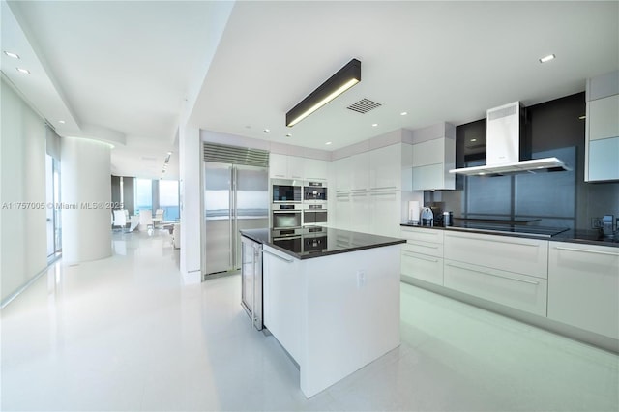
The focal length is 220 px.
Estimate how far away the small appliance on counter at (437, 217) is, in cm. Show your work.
Endpoints: (436, 205), (439, 226)
Physical size ~ 35.9 cm
Size in pixels = sqrt((439 - 436)**2 + (226 - 205)**2) = 21 px
Depth = focal length * physical size / size in pixels = 220 * 35.9 / 21 = 376.1 cm
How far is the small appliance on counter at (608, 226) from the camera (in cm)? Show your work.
Endpoints: (609, 214), (609, 238)
Physical size ~ 23.9 cm
Size in pixels = 238 - 214 = 24 px
Depth = focal length * physical size / size in pixels = 220 * 23.9 / 24 = 219.1 cm
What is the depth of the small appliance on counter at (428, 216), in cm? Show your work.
Endpoints: (427, 206), (427, 226)
Physical size ~ 32.8 cm
Size in pixels = 226 - 206 = 20 px
Depth = focal length * physical size / size in pixels = 220 * 32.8 / 20 = 360.8 cm
